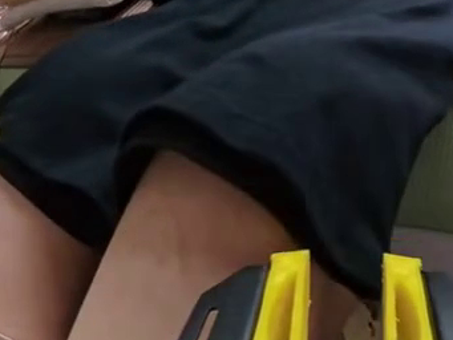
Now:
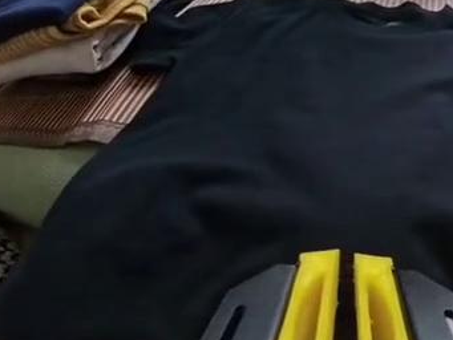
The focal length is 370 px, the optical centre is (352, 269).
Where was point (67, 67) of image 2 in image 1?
[85, 2]
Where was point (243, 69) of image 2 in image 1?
[232, 3]
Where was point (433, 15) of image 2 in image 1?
out of view
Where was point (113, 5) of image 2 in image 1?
out of view
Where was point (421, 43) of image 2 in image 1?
out of view
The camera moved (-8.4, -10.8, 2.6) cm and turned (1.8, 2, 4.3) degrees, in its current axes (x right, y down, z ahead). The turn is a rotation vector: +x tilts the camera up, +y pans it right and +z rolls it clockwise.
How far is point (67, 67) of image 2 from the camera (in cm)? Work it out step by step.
In image 1: (85, 2)
Lens distortion: too large to triangulate
Depth by eye ≈ 40.5 cm
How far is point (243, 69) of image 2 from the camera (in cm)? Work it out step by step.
In image 1: (232, 3)
Lens distortion: too large to triangulate
Depth by eye ≈ 44.6 cm
